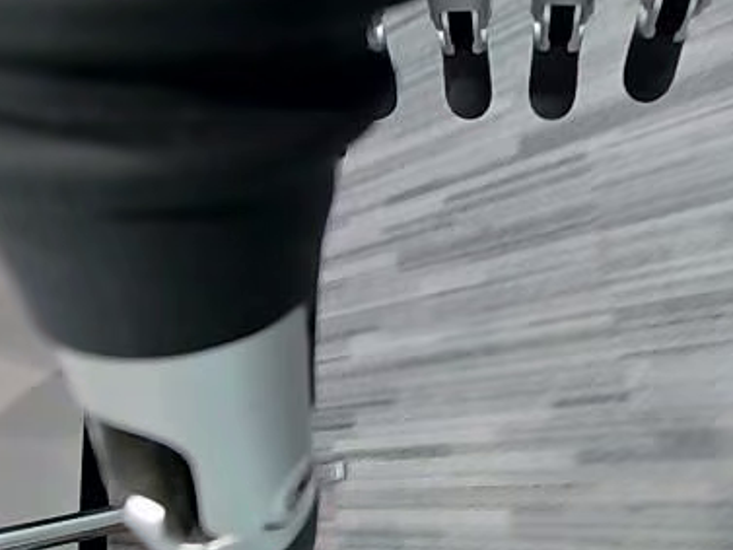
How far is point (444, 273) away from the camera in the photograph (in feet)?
2.598

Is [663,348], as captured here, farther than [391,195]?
No

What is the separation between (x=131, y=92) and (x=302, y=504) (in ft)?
0.238

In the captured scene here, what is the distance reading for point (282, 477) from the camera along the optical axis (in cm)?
9.5

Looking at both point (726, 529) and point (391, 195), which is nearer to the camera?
point (726, 529)

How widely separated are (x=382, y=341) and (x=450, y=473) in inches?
7.64

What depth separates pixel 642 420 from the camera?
1.998 ft

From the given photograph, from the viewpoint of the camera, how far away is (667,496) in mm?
590

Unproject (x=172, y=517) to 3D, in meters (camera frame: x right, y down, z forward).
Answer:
(-0.027, 0.034, 0.094)

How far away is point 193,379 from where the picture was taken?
0.077 metres

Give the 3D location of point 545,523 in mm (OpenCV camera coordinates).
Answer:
(197, 271, 674)

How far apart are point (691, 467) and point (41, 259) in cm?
64.5

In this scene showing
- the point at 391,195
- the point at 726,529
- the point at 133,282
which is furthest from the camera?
the point at 391,195

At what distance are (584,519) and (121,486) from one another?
65.1 cm

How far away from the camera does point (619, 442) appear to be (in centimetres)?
62.4

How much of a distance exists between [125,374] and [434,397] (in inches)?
28.88

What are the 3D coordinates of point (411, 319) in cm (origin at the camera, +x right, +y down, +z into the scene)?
(6.2, 5.8, 82.1)

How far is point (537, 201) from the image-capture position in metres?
0.708

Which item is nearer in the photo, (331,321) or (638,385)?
(638,385)

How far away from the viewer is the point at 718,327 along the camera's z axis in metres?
0.565

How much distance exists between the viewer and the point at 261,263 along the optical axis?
6.8 centimetres

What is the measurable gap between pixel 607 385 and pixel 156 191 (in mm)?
653

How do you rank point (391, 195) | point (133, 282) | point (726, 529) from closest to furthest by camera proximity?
point (133, 282) → point (726, 529) → point (391, 195)
